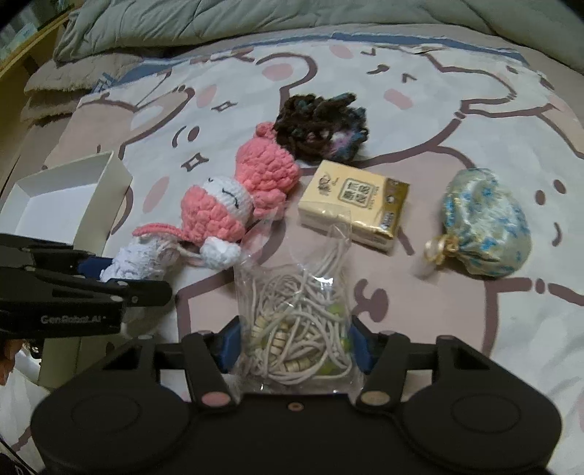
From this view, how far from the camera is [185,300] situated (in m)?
0.20

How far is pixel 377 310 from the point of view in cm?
17.8

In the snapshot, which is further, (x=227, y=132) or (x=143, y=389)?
(x=227, y=132)

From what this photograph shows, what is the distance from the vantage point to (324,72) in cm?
30.4

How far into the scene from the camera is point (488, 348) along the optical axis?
0.15m

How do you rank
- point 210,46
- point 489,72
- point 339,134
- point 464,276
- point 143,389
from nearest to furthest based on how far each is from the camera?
point 143,389
point 464,276
point 339,134
point 489,72
point 210,46

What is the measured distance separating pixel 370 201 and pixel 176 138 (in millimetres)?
256

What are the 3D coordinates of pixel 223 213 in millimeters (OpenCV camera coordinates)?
(-50, -27, 180)

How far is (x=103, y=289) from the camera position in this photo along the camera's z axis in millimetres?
123

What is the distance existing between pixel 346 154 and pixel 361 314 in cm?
13.1

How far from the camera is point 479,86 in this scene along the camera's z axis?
0.26m

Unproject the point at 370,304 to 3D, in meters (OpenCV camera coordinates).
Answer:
(0.050, 0.035, 0.180)

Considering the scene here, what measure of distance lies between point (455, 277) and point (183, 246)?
0.21 metres

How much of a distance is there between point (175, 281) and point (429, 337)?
0.645 ft

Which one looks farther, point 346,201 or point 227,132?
point 227,132

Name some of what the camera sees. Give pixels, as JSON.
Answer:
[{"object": "cord bag", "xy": [296, 322]}]

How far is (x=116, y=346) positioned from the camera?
0.19m

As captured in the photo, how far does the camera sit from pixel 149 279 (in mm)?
171
